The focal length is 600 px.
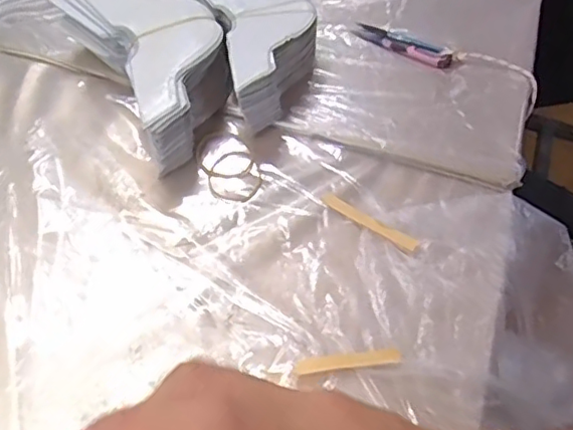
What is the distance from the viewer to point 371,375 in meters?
0.41

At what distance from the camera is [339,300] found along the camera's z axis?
441 millimetres

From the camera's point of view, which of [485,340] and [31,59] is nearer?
[485,340]

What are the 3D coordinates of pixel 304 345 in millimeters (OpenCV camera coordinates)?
(12, 90, 419)

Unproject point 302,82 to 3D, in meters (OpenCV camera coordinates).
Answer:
(0.014, -0.120, 0.550)

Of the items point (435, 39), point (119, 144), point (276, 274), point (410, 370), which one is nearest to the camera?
point (410, 370)

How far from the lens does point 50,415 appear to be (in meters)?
0.39

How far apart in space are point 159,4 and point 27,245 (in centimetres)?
23.2

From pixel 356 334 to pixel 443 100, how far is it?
0.789ft

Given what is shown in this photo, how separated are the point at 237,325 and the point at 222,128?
18.7 cm

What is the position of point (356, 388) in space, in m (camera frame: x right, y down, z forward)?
(0.047, 0.116, 0.403)

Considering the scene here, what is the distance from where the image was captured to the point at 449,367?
0.41 m

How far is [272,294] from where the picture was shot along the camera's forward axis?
0.44 m

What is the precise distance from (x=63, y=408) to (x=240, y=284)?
0.469 feet

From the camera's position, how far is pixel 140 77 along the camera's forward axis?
0.47m

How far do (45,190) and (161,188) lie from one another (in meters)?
0.09

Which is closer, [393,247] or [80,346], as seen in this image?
[80,346]

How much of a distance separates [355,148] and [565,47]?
62.0 cm

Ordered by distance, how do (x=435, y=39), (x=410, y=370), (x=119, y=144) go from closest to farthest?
(x=410, y=370), (x=119, y=144), (x=435, y=39)

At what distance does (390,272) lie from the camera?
0.45 metres

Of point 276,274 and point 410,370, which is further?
point 276,274

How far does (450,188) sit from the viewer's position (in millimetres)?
499

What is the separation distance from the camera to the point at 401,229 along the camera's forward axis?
0.47 metres
